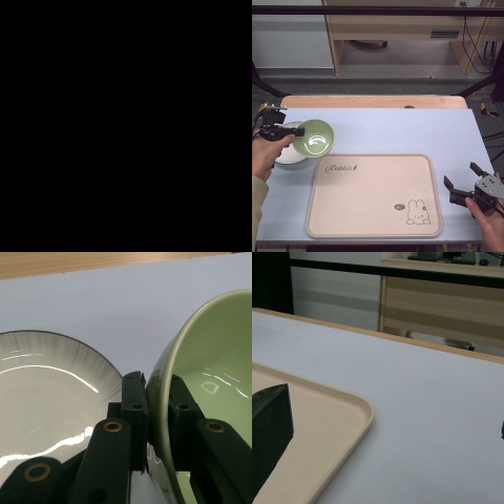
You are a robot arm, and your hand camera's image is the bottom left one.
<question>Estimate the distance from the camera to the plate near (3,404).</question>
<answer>20.3 centimetres</answer>
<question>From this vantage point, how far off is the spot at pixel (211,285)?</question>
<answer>33.9 centimetres</answer>
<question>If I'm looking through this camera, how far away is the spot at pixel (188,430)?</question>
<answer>7.3 centimetres</answer>
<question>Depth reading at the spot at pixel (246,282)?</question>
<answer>35.8 centimetres</answer>
